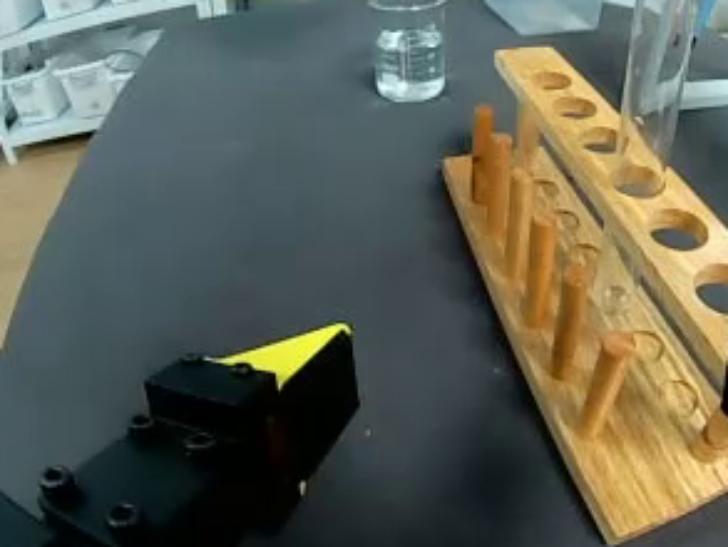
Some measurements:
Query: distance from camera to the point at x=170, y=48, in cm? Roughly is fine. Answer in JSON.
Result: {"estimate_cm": 58}
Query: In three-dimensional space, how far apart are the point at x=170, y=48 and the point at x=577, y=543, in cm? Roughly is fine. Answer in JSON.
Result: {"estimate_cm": 63}
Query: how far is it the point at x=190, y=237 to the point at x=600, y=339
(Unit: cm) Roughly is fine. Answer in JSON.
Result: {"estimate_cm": 24}
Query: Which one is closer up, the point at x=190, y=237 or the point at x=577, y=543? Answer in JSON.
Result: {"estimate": "point at x=577, y=543"}
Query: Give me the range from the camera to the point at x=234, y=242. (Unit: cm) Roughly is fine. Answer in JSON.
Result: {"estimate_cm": 31}
